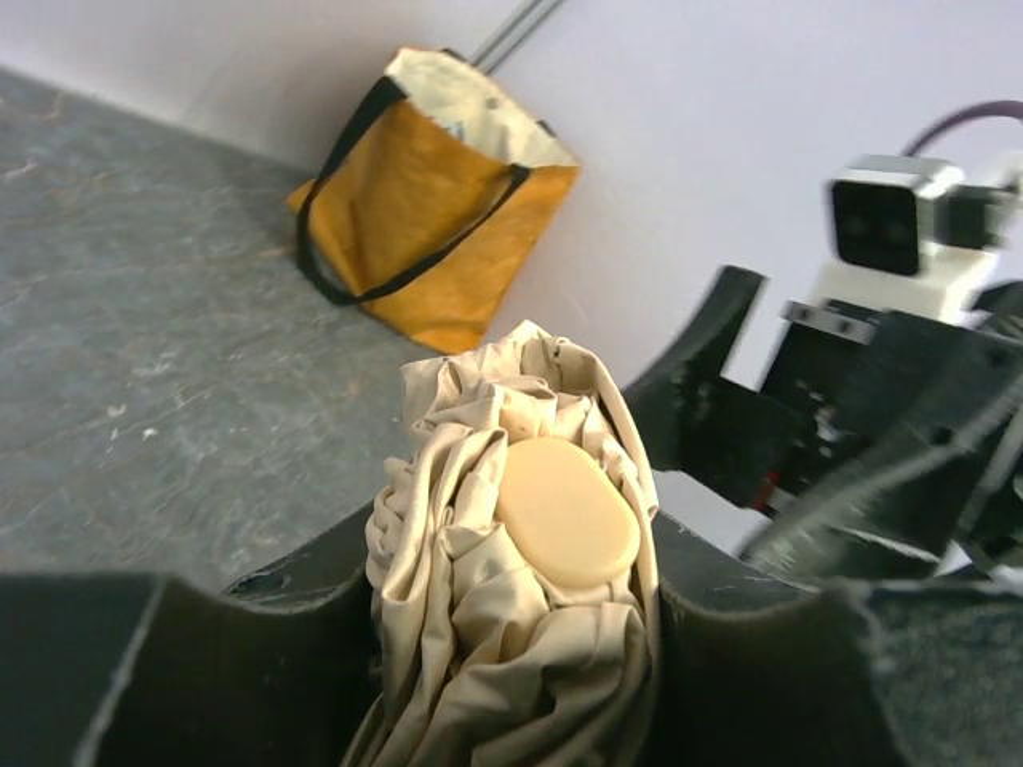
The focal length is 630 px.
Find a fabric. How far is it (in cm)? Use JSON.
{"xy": [513, 670], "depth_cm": 7.3}
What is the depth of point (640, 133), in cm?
81.3
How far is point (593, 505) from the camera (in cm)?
8.9
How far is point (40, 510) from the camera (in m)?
0.338
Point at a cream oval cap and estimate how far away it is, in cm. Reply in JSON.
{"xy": [569, 523], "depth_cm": 8.6}
